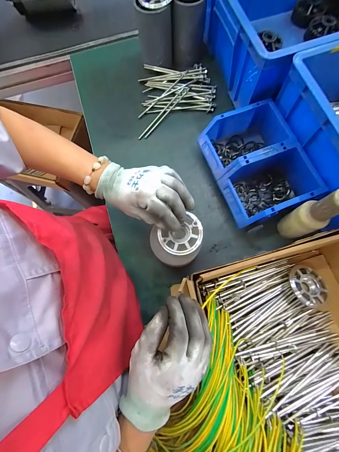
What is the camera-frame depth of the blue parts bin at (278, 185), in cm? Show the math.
Edges: (225, 201), (311, 163)
Real span across the view ~ 17.8 cm
Apparent span = sqrt((311 - 225)**2 + (201 - 163)**2) = 94 px
Focal length ~ 210 px
Distance = focal length * real span / apparent span = 210 * 17.8 / 94 = 39.8 cm
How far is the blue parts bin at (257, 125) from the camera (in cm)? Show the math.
Edges: (203, 156), (280, 115)
Real span across the view ~ 17.8 cm
Apparent span = sqrt((280 - 203)**2 + (156 - 115)**2) = 87 px
Distance = focal length * real span / apparent span = 210 * 17.8 / 87 = 43.0 cm
